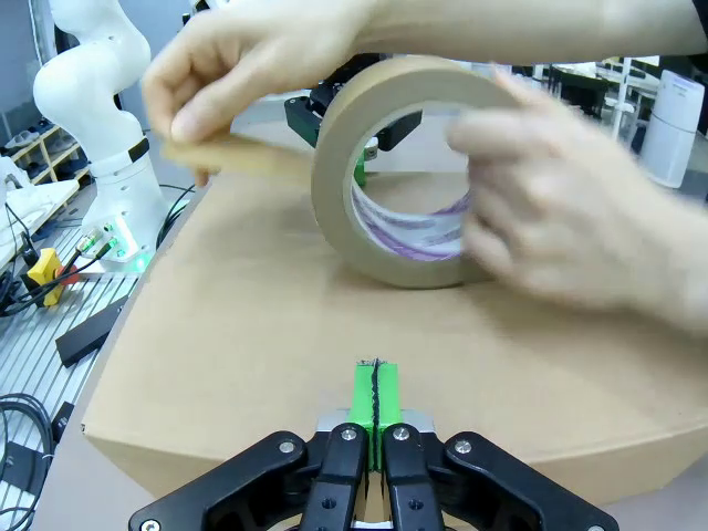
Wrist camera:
Between the surface at x=615, y=392 and the surface at x=220, y=420, the distance is 18.1 cm.
Along the optical axis, the surface at x=18, y=157 is offset behind the surface at x=128, y=249 by 132.5 cm.
From the viewpoint of this photo, the surface at x=350, y=230 is 19.6 cm away.
The segment joining the surface at x=169, y=99 and the surface at x=128, y=249 has a length of 54.9 cm.
In this image, the depth of the surface at x=554, y=467 is roughly 14.2 cm.
The real-world distance between the surface at x=350, y=230 and the surface at x=554, y=467 is approximately 14.6 cm.
